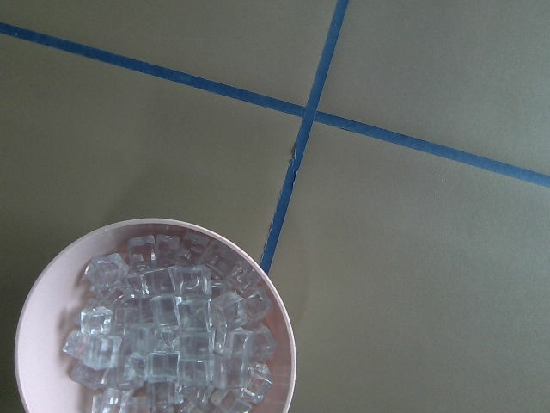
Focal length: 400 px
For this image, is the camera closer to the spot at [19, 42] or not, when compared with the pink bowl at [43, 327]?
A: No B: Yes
A
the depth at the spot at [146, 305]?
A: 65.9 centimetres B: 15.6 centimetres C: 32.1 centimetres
C
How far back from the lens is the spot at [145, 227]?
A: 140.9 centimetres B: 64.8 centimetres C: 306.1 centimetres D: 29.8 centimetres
D
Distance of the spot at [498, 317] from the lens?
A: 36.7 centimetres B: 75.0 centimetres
A
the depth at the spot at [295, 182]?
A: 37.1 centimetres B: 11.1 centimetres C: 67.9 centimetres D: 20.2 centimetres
A
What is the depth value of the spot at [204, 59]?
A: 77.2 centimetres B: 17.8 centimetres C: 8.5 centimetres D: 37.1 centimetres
D
